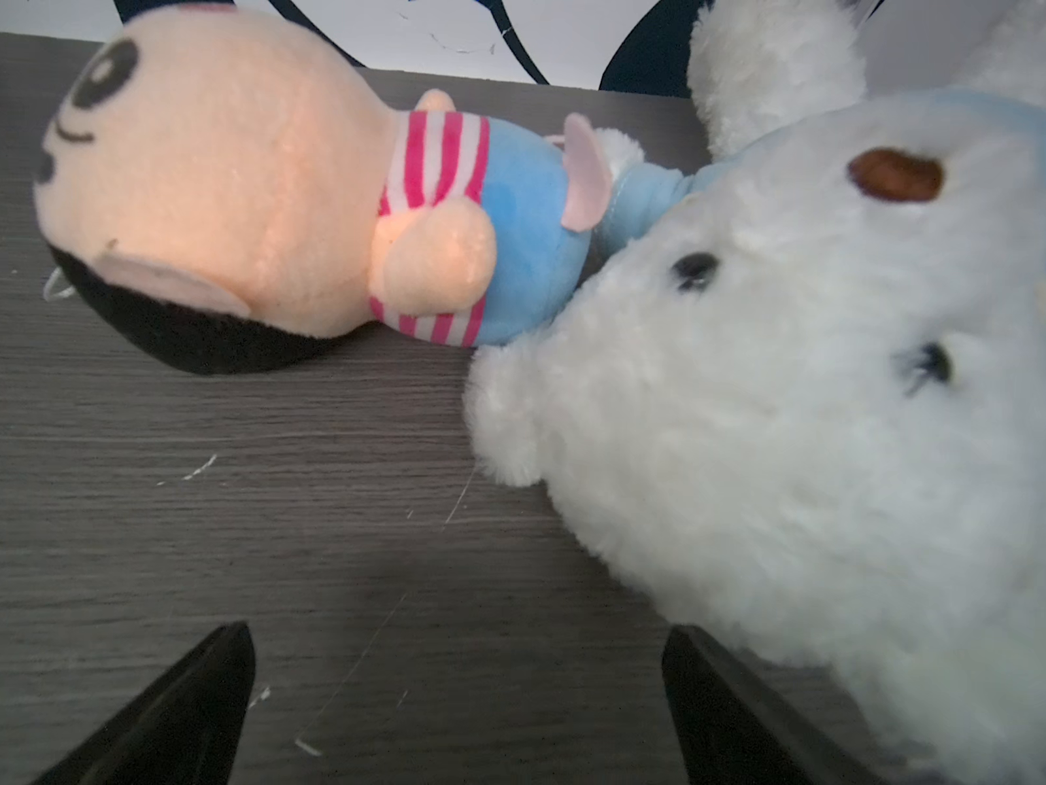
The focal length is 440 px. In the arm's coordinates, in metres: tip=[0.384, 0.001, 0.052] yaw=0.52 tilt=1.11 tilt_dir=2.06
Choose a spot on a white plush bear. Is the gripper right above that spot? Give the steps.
White plush bear: at (814, 408)
Where the gripper would land: (459, 673)
Gap right in the picture ≈ 0.066 m
Gap up in the picture ≈ 0.035 m
Picture right, in the arm's axes = (cos(yaw), sin(yaw)) = (cos(0.52), sin(0.52)) = (0.868, 0.497)
Picture up, in the arm's axes = (-sin(yaw), cos(yaw)) = (-0.497, 0.868)
Move = gap right × picture right + gap up × picture up = 0.066 × (0.868, 0.497) + 0.035 × (-0.497, 0.868) = (0.040, 0.063) m
New position = tip + move = (0.384, 0.001) + (0.040, 0.063) = (0.424, 0.064) m
Length of the move = √(0.040² + 0.063²) = 0.075 m
Lined up (within 0.02 m)? 0.075 ≥ 0.02, so no
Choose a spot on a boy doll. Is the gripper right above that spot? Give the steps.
Boy doll: at (242, 205)
Where the gripper would land: (459, 673)
Gap right in the picture ≈ -0.057 m
Gap up in the picture ≈ 0.076 m
Picture right, in the arm's axes = (cos(yaw), sin(yaw)) = (cos(0.52), sin(0.52)) = (0.868, 0.497)
Picture up, in the arm's axes = (-sin(yaw), cos(yaw)) = (-0.497, 0.868)
Move = gap right × picture right + gap up × picture up = -0.057 × (0.868, 0.497) + 0.076 × (-0.497, 0.868) = (-0.087, 0.038) m
New position = tip + move = (0.384, 0.001) + (-0.087, 0.038) = (0.297, 0.039) m
Length of the move = √((-0.087)² + 0.038²) = 0.095 m
Lined up (within 0.02 m)? 0.095 ≥ 0.02, so no
